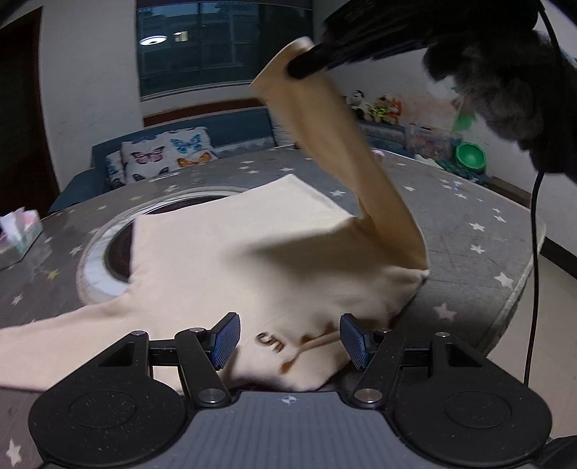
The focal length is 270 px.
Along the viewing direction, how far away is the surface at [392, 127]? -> The range from the camera to the surface at [392, 127] is 1.98 m.
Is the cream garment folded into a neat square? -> No, it's spread out.
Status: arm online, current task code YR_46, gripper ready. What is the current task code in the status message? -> YR_46
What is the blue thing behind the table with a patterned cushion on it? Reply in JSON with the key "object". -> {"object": "sofa"}
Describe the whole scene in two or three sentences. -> A cream long-sleeved garment is spread on a dark grey table covered in pale stars, and part of it is being lifted by a dark robot arm at the upper right. Black gripper fingers with blue tips show at the bottom of the view. Behind the table are a blue sofa with a patterned cushion, a window and some green plants.
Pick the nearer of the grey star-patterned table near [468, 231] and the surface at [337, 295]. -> The grey star-patterned table near [468, 231] and the surface at [337, 295] differ in depth, and the closer of them is the surface at [337, 295].
